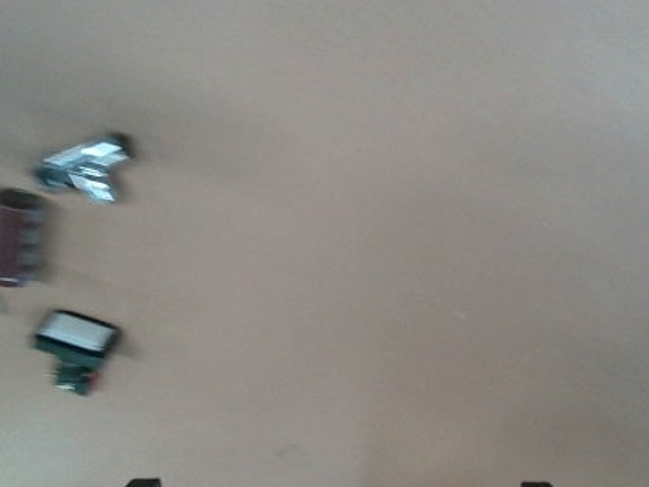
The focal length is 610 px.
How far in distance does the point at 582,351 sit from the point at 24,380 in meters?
0.43

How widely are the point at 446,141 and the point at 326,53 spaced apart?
9.0 centimetres

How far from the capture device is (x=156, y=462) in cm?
50.3

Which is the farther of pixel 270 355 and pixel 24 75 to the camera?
pixel 270 355

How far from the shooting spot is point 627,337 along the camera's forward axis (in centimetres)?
41.6

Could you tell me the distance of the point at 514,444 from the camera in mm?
462

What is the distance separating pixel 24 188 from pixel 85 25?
0.12 meters

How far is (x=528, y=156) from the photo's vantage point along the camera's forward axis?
0.38m

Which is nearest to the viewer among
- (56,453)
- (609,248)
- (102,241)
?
(609,248)

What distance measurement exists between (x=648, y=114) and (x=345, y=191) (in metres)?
0.19

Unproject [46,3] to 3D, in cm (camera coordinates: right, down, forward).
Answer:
(-16.1, -13.9, 37.7)

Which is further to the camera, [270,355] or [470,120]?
[270,355]

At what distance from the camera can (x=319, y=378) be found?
1.496 feet

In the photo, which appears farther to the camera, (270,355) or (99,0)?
(270,355)

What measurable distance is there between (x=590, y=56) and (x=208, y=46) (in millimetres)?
227

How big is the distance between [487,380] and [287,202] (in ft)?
0.65

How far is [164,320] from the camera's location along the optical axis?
1.480ft

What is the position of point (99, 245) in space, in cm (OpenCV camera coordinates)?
(-15.5, 0.2, 43.3)

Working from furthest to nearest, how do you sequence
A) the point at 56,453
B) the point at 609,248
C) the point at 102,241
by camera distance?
1. the point at 56,453
2. the point at 102,241
3. the point at 609,248

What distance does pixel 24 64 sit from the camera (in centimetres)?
39.2

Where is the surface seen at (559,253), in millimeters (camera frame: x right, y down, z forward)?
(160, 7, 399)

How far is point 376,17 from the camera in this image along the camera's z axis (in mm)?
358

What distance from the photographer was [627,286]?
0.40 meters
